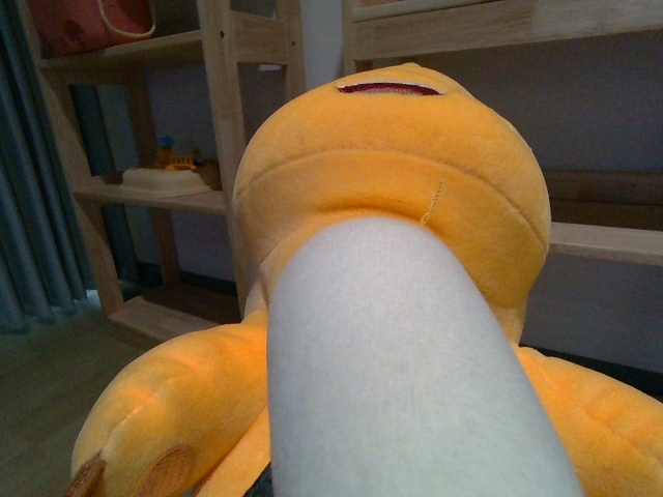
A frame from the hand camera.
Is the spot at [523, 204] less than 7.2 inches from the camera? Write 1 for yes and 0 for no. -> 1
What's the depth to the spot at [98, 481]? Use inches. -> 2.8
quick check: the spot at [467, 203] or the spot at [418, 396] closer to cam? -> spot at [418, 396]
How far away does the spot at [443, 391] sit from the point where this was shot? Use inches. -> 2.5
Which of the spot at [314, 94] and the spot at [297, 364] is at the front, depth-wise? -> spot at [297, 364]
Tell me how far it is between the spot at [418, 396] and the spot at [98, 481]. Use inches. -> 2.2
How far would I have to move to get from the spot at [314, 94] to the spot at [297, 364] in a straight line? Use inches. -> 2.9
